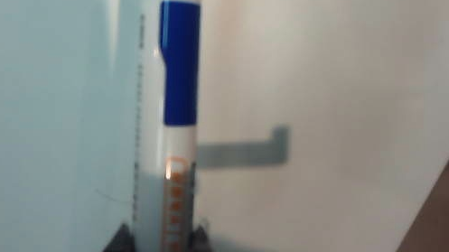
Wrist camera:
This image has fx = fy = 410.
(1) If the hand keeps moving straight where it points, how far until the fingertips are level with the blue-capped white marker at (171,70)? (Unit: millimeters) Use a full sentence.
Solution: The gripper's remaining advance to be level with the blue-capped white marker at (171,70) is 7 mm.
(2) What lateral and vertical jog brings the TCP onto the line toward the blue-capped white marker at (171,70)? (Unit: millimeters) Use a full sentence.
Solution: Depth aside, aligning with the blue-capped white marker at (171,70) needs a move of 3 mm right and 41 mm up.
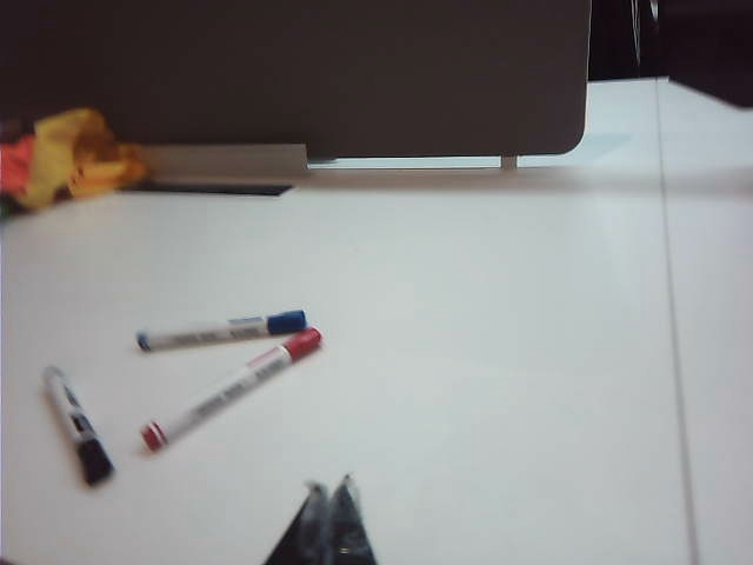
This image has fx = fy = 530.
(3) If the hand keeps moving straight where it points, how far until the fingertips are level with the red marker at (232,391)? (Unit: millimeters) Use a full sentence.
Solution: The gripper's remaining advance to be level with the red marker at (232,391) is 220 mm.
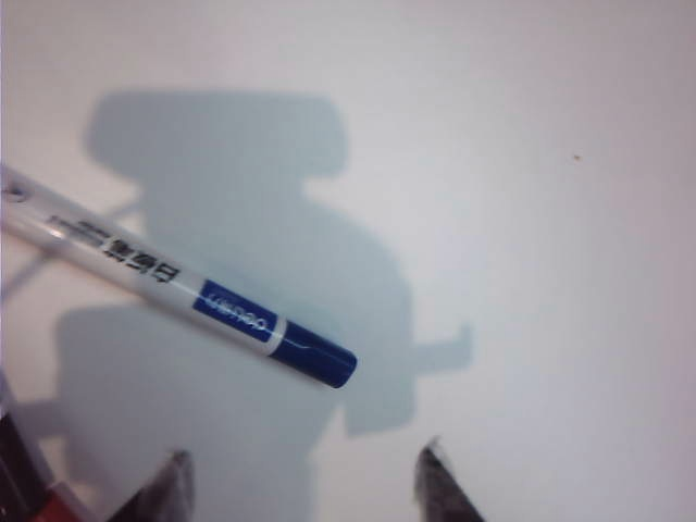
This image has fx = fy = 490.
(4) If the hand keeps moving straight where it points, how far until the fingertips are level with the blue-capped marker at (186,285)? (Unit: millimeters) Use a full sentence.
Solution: The gripper's remaining advance to be level with the blue-capped marker at (186,285) is 69 mm.
